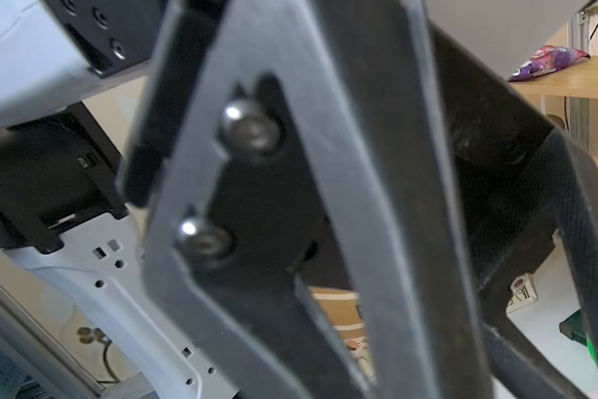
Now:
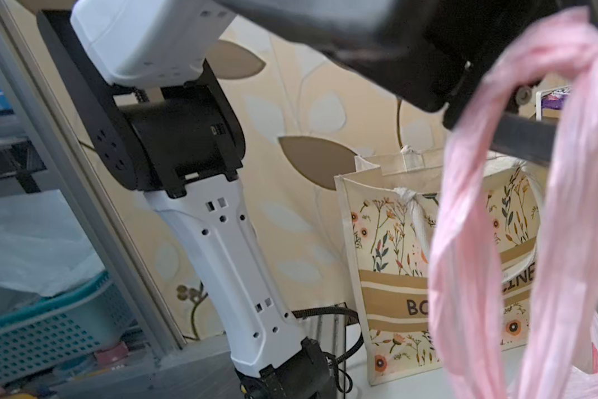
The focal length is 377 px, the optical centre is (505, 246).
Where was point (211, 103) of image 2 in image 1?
[78, 132]
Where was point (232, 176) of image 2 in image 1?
[121, 213]
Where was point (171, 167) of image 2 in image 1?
[34, 217]
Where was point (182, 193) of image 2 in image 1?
[57, 245]
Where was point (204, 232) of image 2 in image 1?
[98, 284]
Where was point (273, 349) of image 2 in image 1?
[212, 393]
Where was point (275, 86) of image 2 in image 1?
hidden
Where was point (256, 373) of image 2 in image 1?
out of view
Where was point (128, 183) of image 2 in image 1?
out of view
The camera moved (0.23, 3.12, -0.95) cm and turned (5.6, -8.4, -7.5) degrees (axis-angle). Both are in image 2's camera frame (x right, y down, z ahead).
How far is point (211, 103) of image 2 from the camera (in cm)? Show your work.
Match in image 1: (78, 132)
Lens distortion: small, but non-square pixels can throw off triangulation
Estimated depth ≈ 33.7 cm
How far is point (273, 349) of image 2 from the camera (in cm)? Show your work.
Match in image 1: (212, 393)
Lens distortion: small, but non-square pixels can throw off triangulation
Estimated depth ≈ 39.8 cm
